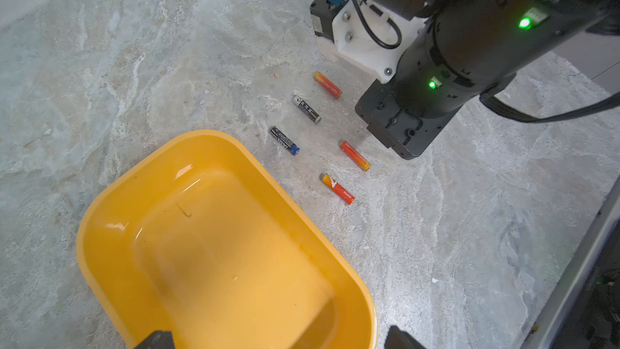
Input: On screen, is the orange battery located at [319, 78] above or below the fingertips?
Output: above
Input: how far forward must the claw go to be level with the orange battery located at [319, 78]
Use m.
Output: ~0.286 m
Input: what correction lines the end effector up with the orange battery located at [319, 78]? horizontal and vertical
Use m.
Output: right 0.047 m; up 0.071 m
